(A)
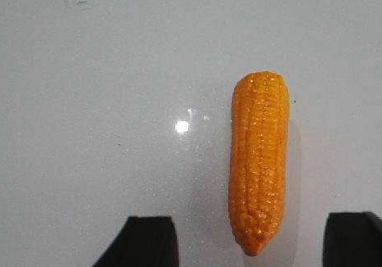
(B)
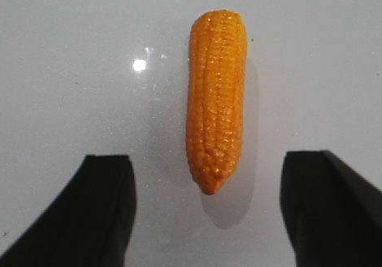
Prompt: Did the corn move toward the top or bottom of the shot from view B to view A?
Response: bottom

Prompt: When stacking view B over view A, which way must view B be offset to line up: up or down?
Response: down

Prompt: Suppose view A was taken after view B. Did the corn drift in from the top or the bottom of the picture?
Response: the top

